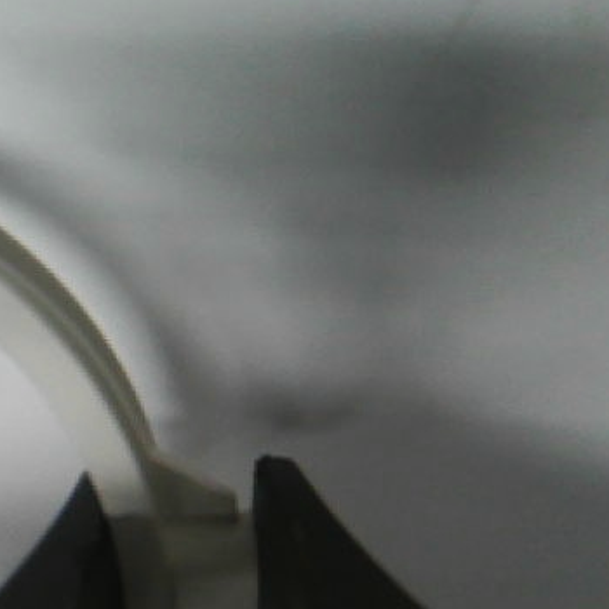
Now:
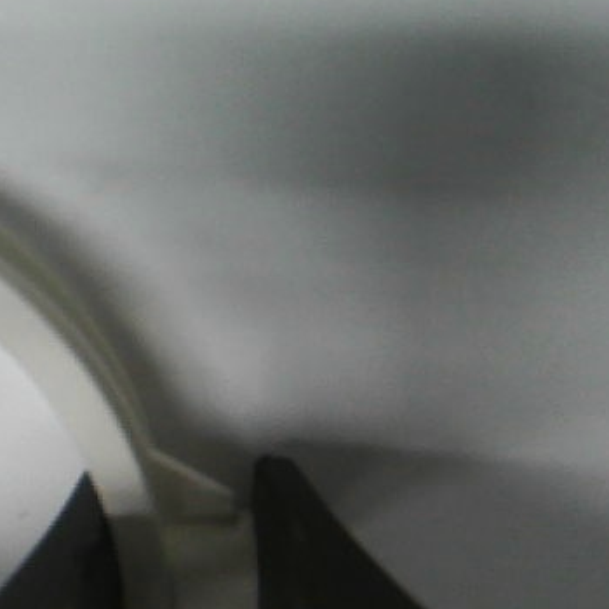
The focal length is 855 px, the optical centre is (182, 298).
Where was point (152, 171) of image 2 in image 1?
[33, 131]
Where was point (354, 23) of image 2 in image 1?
[205, 1]
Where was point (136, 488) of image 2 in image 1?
moved
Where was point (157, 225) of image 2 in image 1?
[40, 179]
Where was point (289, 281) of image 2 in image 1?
[157, 227]
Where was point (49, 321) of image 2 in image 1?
moved
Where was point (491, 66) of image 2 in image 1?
[324, 38]
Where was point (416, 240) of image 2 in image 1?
[265, 191]
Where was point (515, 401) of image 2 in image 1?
[354, 330]
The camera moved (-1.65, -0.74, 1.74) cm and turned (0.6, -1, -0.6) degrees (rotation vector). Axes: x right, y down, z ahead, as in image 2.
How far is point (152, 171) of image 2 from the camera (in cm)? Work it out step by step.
Match in image 1: (33, 131)
Lens distortion: small
Corrected for the turn = (33, 131) rotated by (-0.6, 1, 0.6) degrees = (50, 139)
Disparity in x = 50 − 152 = -102 px
Pixels from centre = 50 − 182 = -132 px
Depth = (focal length × move right − pixels from centre × move ahead) / disparity = (855 × (-1.65) − (-132) × 1.74) / (-102) = (-1410.75 − (-229.68)) / (-102) = -1181.07 / (-102) = 11.6 cm
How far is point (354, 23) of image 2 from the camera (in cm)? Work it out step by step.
Match in image 1: (205, 1)
Lens distortion: small
Corrected for the turn = (205, 1) rotated by (-0.6, 1, 0.6) degrees = (223, 11)
Disparity in x = 223 − 354 = -131 px
Pixels from centre = 223 − 182 = 41 px
Depth = (focal length × move right − pixels from centre × move ahead) / disparity = (855 × (-1.65) − 41 × 1.74) / (-131) = (-1410.75 − 71.34) / (-131) = -1482.09 / (-131) = 11.3 cm
